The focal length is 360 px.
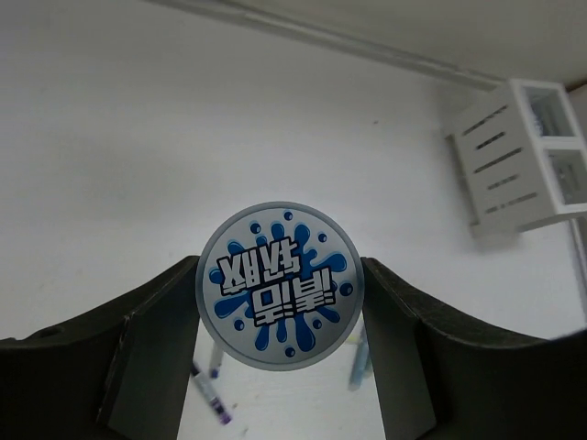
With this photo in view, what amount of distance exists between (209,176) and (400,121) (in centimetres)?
30.8

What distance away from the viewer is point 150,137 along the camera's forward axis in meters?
0.415

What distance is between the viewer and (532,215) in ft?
1.482

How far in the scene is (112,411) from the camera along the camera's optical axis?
7.4 centimetres

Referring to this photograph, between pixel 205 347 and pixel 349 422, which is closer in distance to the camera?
pixel 205 347

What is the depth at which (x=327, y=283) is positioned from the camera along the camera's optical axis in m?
0.127

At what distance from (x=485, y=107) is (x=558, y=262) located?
0.297 meters

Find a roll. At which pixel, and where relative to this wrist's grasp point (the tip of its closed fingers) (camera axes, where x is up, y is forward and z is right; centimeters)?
(281, 275), offset (-0.1, -2.4, 0.1)

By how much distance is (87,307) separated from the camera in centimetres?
35.0

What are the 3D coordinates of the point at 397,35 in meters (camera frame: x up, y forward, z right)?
(0.311, 0.583, 0.166)

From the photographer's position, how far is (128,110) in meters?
0.415

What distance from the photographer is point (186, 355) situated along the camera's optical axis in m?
0.122

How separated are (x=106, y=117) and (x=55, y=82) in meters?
0.066

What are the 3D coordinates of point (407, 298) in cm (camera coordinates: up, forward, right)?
(-2.0, 9.6, 3.0)

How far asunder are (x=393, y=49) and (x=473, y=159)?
232mm

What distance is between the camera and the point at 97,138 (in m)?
0.395

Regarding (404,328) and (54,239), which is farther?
(54,239)

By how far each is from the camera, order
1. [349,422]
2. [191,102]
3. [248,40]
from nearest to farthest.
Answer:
[349,422] < [191,102] < [248,40]
